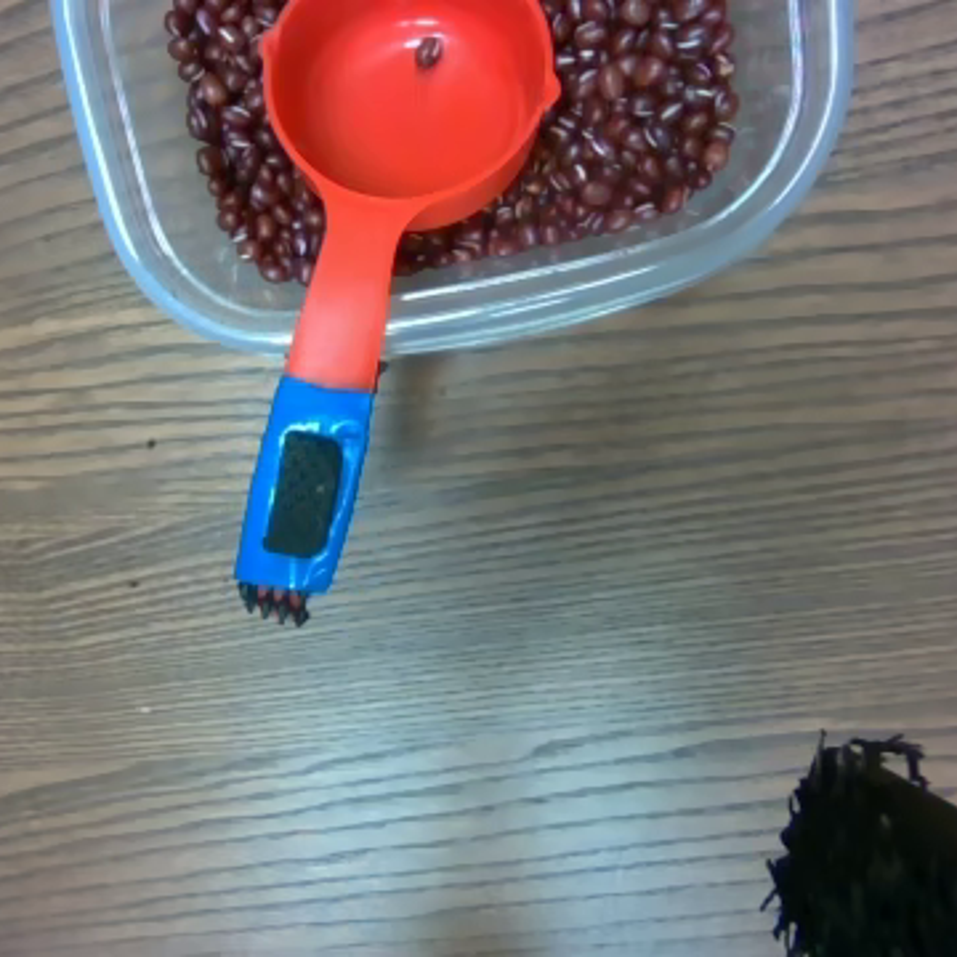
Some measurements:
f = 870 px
1. Q: Based on the wrist camera image, which vertical direction must the end effector shift to point directly at the orange scoop near (410, 89)?
Direction: up.
2. Operator question: how far should I jog the arm left/right and up/down to center on the bowl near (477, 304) in centimeters?
About 2.0 cm to the right and 2.6 cm up.
3. Along the approach axis, how far is the orange scoop near (410, 89) ahead of the jaws in centimeters?
Roughly 15.1 cm.
4. Lateral offset, tool tip to the orange scoop near (410, 89) in centimeters?
Probably 0.5 cm to the right.
5. Guess how far the bowl is from the lens. Answer in centimeters.
About 19.0 cm.
